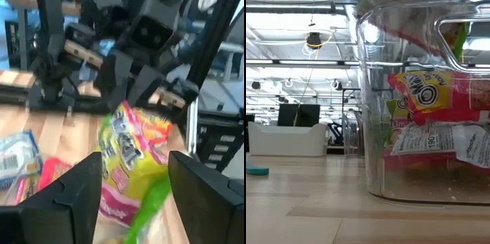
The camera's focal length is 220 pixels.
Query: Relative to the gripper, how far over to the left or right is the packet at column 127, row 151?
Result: left 0.5 cm
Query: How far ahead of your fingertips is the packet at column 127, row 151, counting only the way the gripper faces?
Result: 2.6 cm
